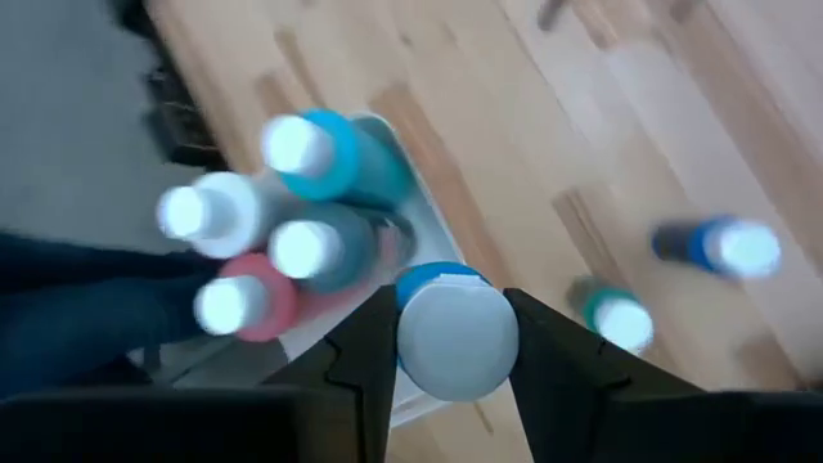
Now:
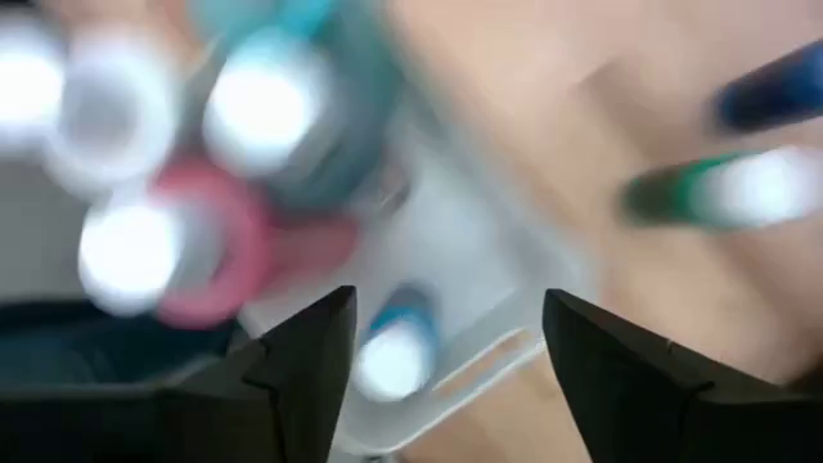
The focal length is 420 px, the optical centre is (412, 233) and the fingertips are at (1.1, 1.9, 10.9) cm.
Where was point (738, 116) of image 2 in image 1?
[661, 253]
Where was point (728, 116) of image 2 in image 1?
[658, 250]
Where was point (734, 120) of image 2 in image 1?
[661, 254]
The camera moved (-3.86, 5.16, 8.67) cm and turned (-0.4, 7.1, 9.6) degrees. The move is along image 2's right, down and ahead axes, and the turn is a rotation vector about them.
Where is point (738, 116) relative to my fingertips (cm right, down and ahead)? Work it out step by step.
In image 1: (661, 253)
Lens distortion: small
Corrected for the turn = (661, 253) rotated by (0.4, -7.1, -9.6) degrees = (595, 214)
Shift in x = 595 - 738 = -143 px
Pixels from centre = 595 - 412 = 183 px
Depth = (focal length · move right - pixels from centre · move ahead) / shift = (420 · (-3.86) - 183 · 8.67) / (-143) = (-1621.2 - 1586.61) / (-143) = -3207.81 / (-143) = 22.4 cm
Right of the camera ≈ 17.6 cm
Down from the camera ≈ -6.3 cm
From the fingertips = (right, down, depth) - fingertips = (17.6, -6.3, 22.4) - (1.1, 1.9, 10.9) = (16.5, -8.2, 11.5) cm
Is that point where the fingertips would close? no
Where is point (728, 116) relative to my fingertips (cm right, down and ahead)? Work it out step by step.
In image 1: (658, 250)
Lens distortion: small
Corrected for the turn = (658, 250) rotated by (0.4, -7.1, -9.6) degrees = (592, 212)
Shift in x = 592 - 728 = -136 px
Pixels from centre = 592 - 412 = 180 px
Depth = (focal length · move right - pixels from centre · move ahead) / shift = (420 · (-3.86) - 180 · 8.67) / (-136) = (-1621.2 - 1560.6) / (-136) = -3181.8 / (-136) = 23.4 cm
Right of the camera ≈ 17.8 cm
Down from the camera ≈ -6.6 cm
From the fingertips = (right, down, depth) - fingertips = (17.8, -6.6, 23.4) - (1.1, 1.9, 10.9) = (16.7, -8.5, 12.5) cm
Is that point where the fingertips would close? no
